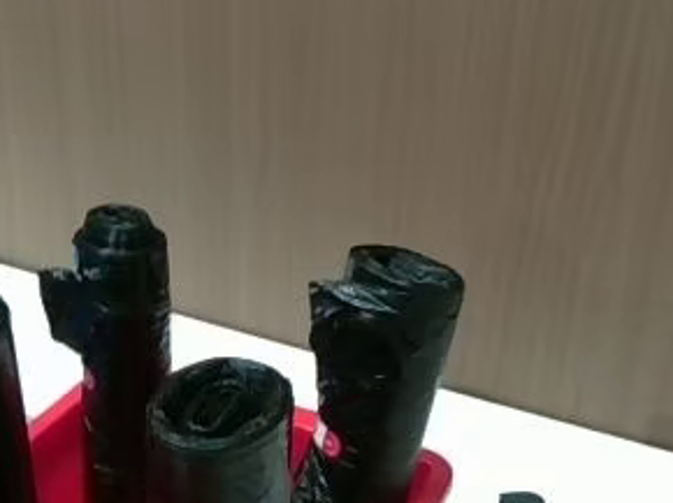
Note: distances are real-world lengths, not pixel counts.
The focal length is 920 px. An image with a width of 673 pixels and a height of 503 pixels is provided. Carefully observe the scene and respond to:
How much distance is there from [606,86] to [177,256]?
0.994 ft

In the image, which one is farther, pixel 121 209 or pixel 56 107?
pixel 56 107

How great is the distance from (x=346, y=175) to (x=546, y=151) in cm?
11.9

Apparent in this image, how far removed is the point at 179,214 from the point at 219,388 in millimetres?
350

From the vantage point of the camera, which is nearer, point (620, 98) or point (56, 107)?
point (620, 98)

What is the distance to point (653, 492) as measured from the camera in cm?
49.5

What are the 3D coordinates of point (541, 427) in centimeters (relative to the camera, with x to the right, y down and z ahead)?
(12.0, 10.4, 54.3)

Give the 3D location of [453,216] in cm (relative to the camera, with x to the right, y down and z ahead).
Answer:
(6.7, -2.0, 52.9)

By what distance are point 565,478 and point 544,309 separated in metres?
0.095

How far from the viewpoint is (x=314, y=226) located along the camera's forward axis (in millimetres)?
570

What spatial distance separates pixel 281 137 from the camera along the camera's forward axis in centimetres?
55.5

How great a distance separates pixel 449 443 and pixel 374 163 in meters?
0.167

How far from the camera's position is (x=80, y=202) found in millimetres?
639

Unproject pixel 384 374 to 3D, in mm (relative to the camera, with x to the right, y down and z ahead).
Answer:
(17, 45, 339)

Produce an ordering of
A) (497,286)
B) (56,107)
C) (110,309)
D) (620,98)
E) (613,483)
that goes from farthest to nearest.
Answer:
1. (56,107)
2. (497,286)
3. (613,483)
4. (620,98)
5. (110,309)

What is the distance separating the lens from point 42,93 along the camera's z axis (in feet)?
2.019

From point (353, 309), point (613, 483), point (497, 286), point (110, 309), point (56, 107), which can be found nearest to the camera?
point (353, 309)

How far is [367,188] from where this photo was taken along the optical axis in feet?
1.787

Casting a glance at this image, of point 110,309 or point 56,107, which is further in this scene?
point 56,107

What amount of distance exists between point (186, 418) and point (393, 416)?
0.109m

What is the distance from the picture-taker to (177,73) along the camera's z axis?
56.7cm

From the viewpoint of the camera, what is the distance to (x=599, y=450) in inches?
20.65

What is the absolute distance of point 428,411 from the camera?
353 millimetres
